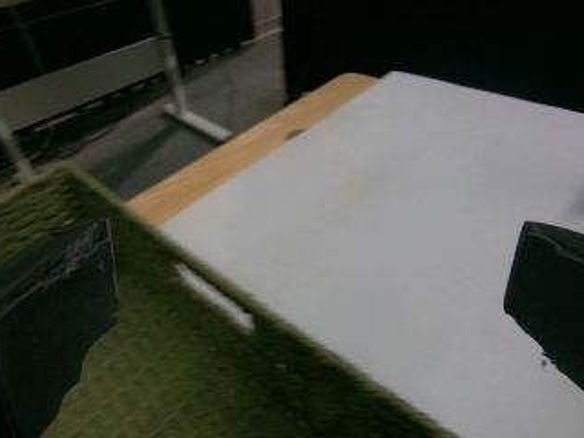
3D distance between the wooden strip at 252,145 and the spot at 170,148: 49.0 inches
less depth (the spot at 170,148 vs the wooden strip at 252,145): the wooden strip at 252,145
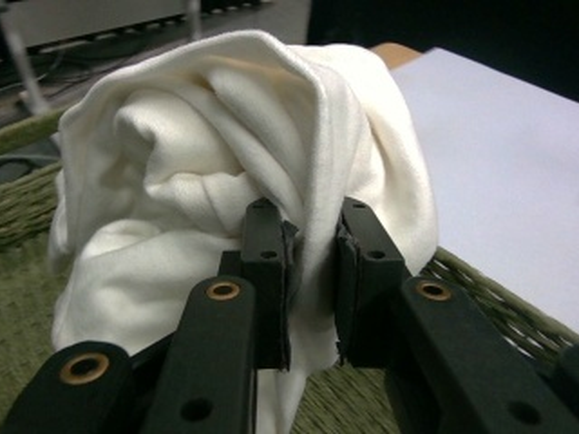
3D distance between the cloth at 246,154 and the spot at 78,141: 2.6 inches
less depth (the cloth at 246,154 vs the spot at 78,141): the cloth at 246,154
